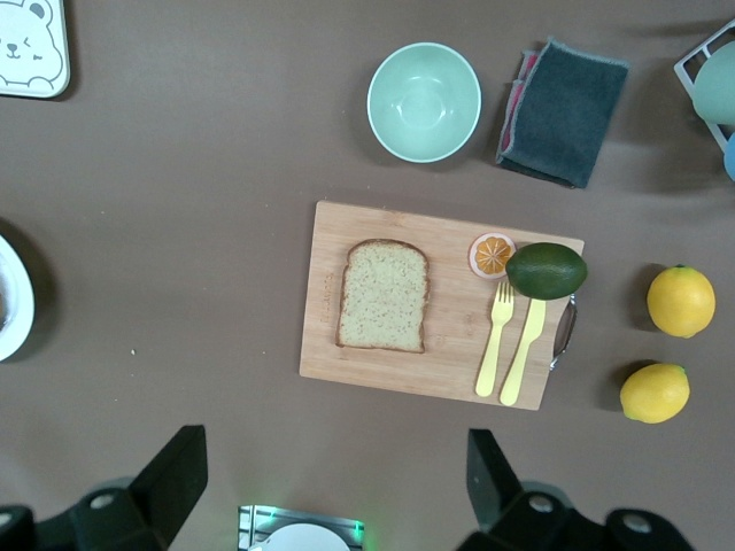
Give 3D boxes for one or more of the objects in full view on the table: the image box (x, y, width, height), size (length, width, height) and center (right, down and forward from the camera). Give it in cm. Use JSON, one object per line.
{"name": "dark teal cloth", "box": [497, 39, 132, 149], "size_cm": [14.0, 11.3, 4.1], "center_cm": [21.5, -17.9, 49.2]}
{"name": "mint green bowl", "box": [368, 42, 113, 121], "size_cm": [11.9, 11.8, 4.4], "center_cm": [6.1, -19.0, 49.8]}
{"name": "yellow lemon", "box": [647, 265, 68, 74], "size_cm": [7.9, 6.4, 5.3], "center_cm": [37.2, 2.7, 53.2]}
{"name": "yellow lemon", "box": [620, 363, 70, 61], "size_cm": [7.1, 6.7, 5.6], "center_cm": [36.0, 14.4, 56.2]}

